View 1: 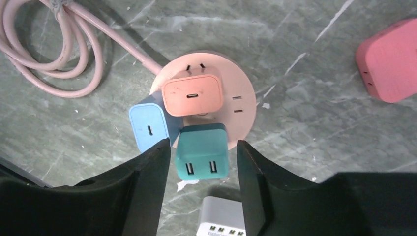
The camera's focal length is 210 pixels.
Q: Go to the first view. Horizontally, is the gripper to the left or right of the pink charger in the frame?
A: Left
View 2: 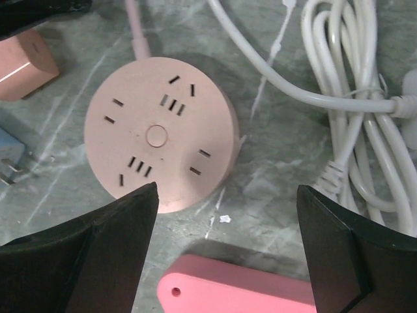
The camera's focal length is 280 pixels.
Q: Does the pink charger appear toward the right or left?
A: Left
